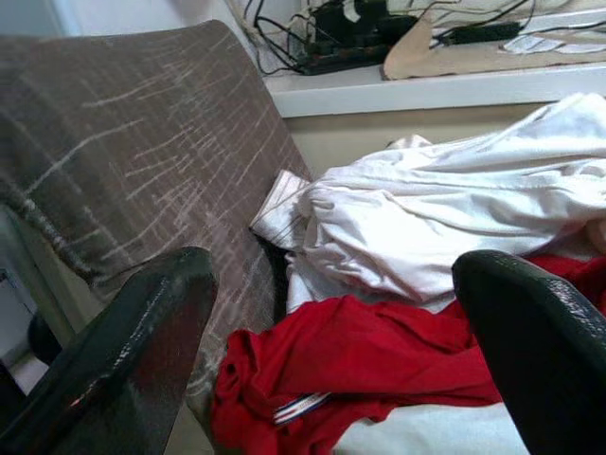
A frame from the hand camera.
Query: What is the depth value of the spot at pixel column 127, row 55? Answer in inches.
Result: 13.1in
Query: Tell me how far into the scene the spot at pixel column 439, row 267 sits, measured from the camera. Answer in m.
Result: 0.323m
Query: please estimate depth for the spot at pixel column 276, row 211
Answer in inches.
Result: 16.4in
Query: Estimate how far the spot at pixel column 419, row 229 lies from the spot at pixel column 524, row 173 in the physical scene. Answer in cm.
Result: 10.4cm
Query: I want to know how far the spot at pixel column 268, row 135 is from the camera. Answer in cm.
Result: 49.6cm
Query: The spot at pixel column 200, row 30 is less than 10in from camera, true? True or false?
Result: false
